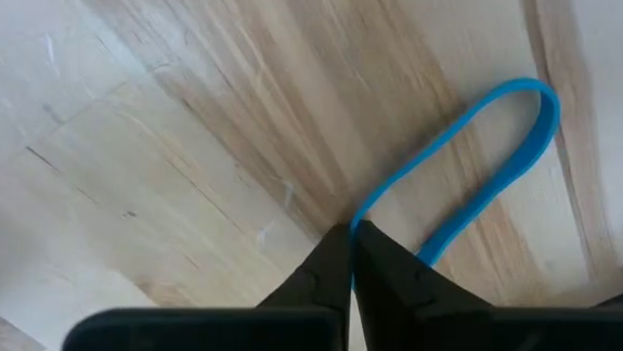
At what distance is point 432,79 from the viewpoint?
3.25 inches

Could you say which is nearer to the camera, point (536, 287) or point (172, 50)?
point (172, 50)

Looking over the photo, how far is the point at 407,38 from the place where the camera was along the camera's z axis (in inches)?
3.08

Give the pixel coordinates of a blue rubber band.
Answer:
(482,172)

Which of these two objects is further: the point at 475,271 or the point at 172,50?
the point at 475,271

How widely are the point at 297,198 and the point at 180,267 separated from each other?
0.04 m

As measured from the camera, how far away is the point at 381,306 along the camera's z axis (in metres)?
0.07

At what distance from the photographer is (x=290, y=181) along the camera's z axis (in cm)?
9.3

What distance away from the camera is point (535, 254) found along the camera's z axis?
0.11 meters

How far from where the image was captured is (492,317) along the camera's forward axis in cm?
3.5

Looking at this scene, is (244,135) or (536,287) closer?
(244,135)

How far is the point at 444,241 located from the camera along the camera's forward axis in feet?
0.33

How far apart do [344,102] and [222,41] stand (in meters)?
0.03

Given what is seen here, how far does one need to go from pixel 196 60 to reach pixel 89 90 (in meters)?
0.03

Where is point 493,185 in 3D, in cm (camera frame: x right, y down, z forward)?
(5.1, 0.3, 9.6)

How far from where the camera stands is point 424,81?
8.3 centimetres

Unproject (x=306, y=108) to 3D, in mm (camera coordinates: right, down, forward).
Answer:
(-1, -16, 85)
